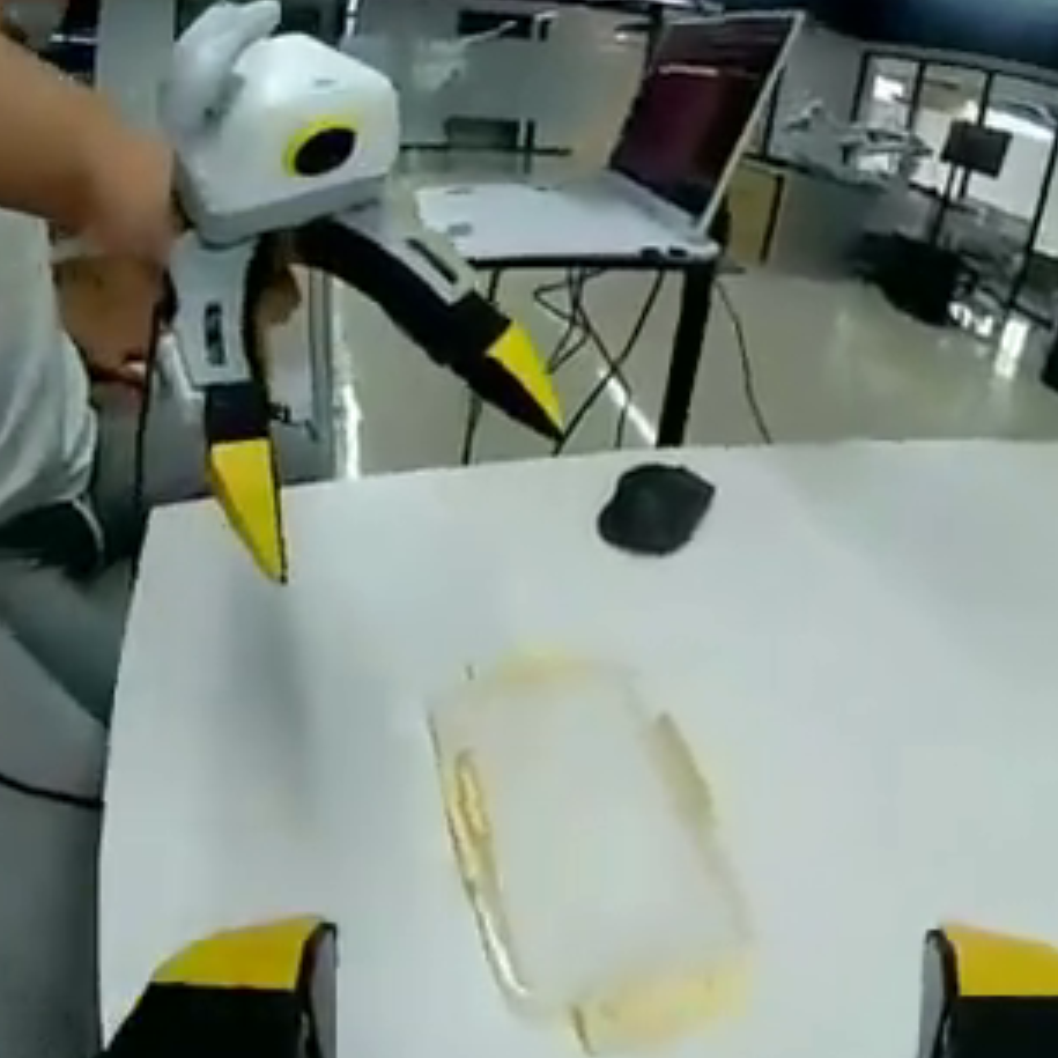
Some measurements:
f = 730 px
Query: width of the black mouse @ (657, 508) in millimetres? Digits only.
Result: 61
